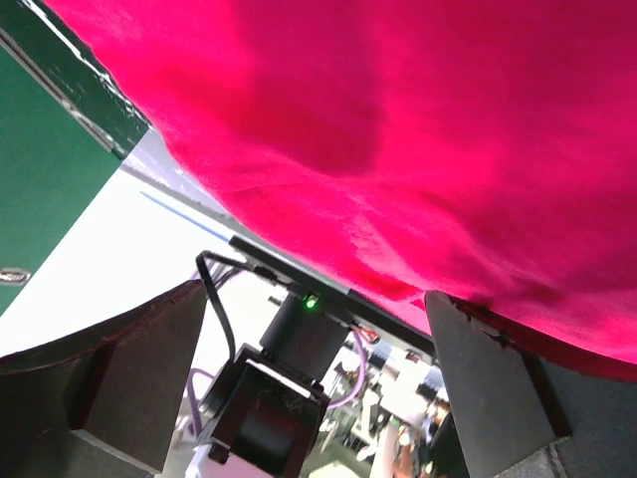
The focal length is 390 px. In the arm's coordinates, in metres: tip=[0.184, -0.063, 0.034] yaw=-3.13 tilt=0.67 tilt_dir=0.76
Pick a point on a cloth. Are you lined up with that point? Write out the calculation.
Cloth: pixel (416, 146)
Going straight down, the gripper lands at: (331, 264)
Offset right in the picture ~ 0.009 m
Offset up in the picture ~ 0.086 m
Picture right, in the arm's axes = (cos(yaw), sin(yaw)) = (cos(-3.13), sin(-3.13)) = (-1.000, -0.012)
Picture up, in the arm's axes = (-sin(yaw), cos(yaw)) = (0.012, -1.000)
Move = offset right * picture right + offset up * picture up = 0.009 * (-1.000, -0.012) + 0.086 * (0.012, -1.000) = (-0.008, -0.086) m
Target = tip + move = (0.184, -0.063) + (-0.008, -0.086) = (0.176, -0.149) m
Distance to move = sqrt((-0.008)**2 + (-0.086)**2) = 0.086 m
Lined up (within 0.02 m)? 0.086 >= 0.02, so no
